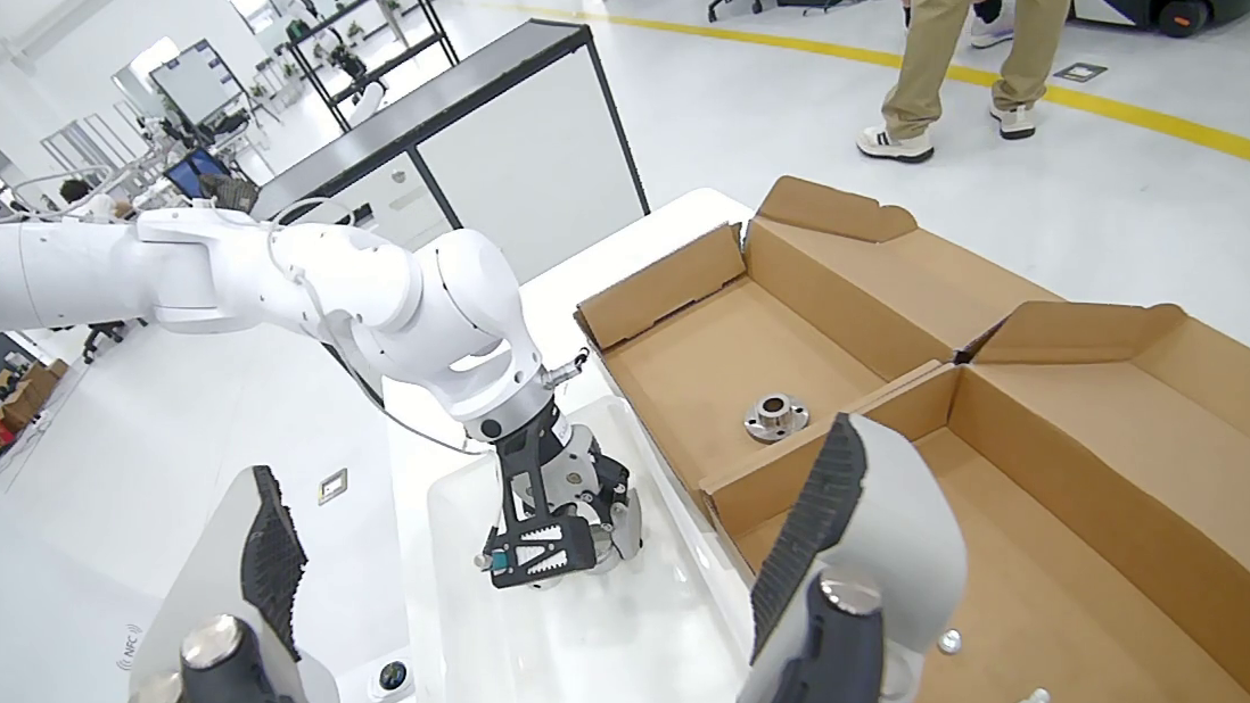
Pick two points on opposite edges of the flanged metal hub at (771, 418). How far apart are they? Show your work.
True span ≈ 5.3 cm
Edges: (748, 432), (800, 403)
Span in the image = √((800 − 748)² + (432 − 403)²) = 60 px
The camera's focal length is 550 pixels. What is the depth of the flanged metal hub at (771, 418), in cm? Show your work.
Distance = focal length × true span / span in the image = 550 × 5.3 / 60 = 48.6 cm
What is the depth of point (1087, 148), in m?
1.466
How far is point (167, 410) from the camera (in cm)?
282.6
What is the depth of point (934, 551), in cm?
7.7
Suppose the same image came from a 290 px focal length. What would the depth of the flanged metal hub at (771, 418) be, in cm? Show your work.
Distance = focal length × true span / span in the image = 290 × 5.3 / 60 = 25.6 cm
